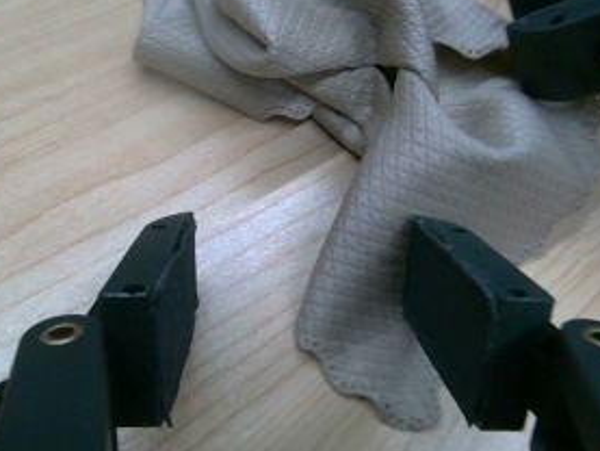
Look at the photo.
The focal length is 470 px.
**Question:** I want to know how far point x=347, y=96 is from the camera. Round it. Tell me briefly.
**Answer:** In camera coordinates, point x=347, y=96 has a depth of 13 cm.

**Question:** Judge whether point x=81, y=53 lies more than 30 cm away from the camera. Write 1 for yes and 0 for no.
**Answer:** 0

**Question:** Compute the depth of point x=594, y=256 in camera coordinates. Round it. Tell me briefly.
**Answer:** Point x=594, y=256 sits 13 cm from the camera.

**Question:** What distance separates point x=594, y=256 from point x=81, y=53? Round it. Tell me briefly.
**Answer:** Straight-line distance, point x=594, y=256 to point x=81, y=53: 16 cm.

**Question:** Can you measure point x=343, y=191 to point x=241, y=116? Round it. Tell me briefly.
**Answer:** The 3D distance between point x=343, y=191 and point x=241, y=116 comes to 4 cm.

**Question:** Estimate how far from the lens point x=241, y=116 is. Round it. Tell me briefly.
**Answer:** The scene depth at point x=241, y=116 is 14 cm.

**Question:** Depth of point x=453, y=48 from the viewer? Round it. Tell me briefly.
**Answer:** The photo places point x=453, y=48 at a depth of 12 cm.

